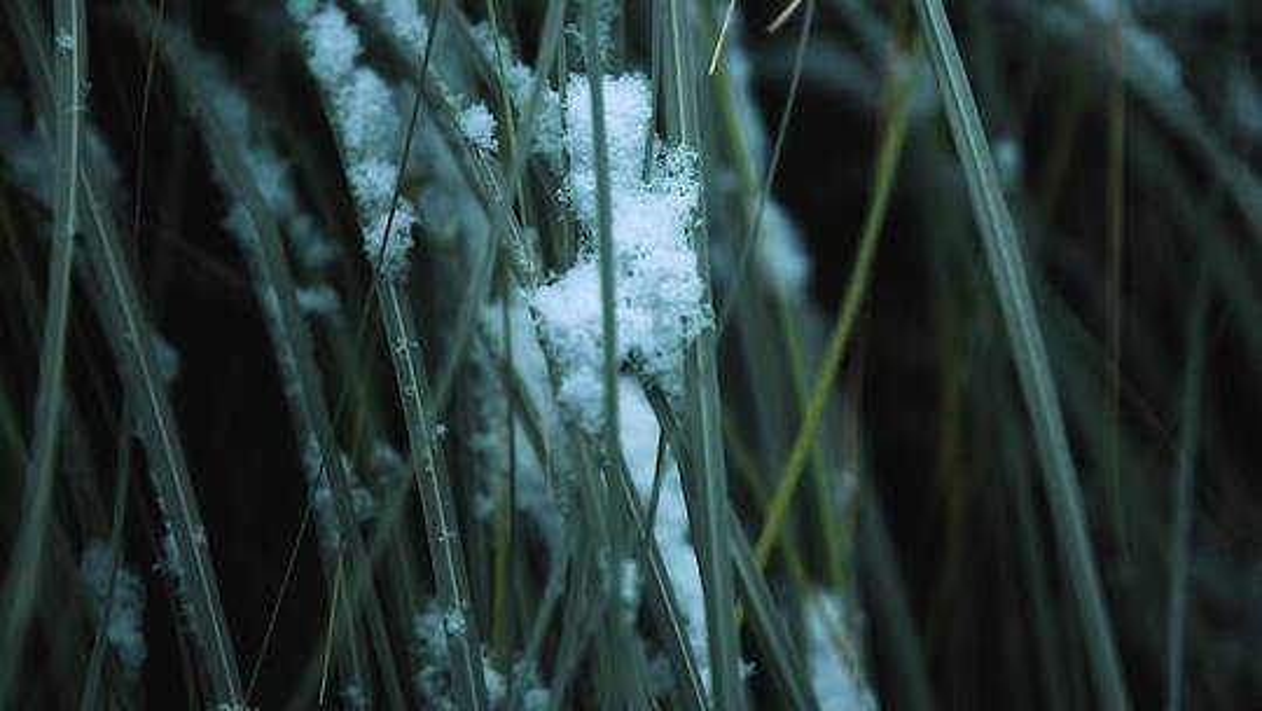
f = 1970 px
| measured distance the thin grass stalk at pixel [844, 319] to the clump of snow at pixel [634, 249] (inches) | 4.5 |
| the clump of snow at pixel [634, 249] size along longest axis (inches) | 2.5 |
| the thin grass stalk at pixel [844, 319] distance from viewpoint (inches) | 18.1 |
